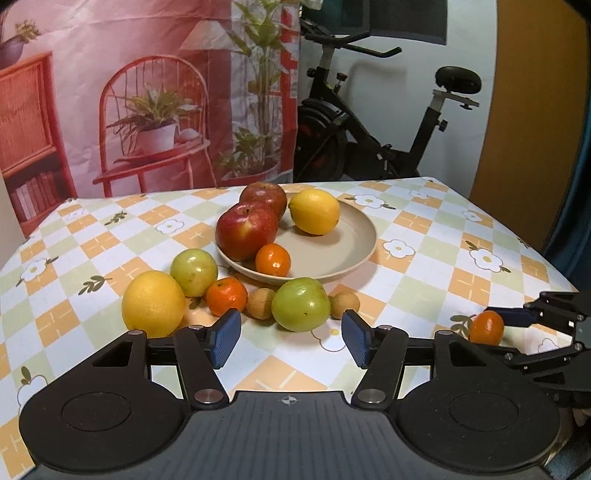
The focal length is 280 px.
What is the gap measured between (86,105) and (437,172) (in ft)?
5.011

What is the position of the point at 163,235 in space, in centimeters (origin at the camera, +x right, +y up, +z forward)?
(-17.5, 2.0, 35.5)

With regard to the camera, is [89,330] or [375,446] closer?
[375,446]

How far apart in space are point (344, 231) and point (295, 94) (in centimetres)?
107.1

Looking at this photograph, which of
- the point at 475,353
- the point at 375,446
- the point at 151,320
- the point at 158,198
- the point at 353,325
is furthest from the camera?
the point at 158,198

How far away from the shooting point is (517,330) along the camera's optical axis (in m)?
0.212

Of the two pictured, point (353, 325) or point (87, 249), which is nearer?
point (353, 325)

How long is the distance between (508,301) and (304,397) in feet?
1.034

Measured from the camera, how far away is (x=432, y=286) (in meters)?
0.277

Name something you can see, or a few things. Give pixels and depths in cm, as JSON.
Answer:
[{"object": "green apple", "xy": [301, 305], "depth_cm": 21.2}, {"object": "yellow citrus", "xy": [153, 303], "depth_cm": 19.4}, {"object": "printed backdrop", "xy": [148, 92], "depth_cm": 67.1}, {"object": "small tangerine", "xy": [273, 260], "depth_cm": 26.4}, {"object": "lemon", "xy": [314, 216], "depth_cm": 32.3}, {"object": "exercise bike", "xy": [369, 148], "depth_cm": 98.5}]

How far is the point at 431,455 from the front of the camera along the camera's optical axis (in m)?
0.038

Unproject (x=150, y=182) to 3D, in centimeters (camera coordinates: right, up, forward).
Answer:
(-46.8, 22.5, 82.8)

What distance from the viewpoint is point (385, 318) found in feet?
0.800

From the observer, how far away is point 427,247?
0.340 meters

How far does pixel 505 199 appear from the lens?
2.100ft

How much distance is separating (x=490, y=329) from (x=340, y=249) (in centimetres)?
19.4

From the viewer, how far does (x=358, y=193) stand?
47.8 centimetres

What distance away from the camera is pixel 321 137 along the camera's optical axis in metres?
1.280
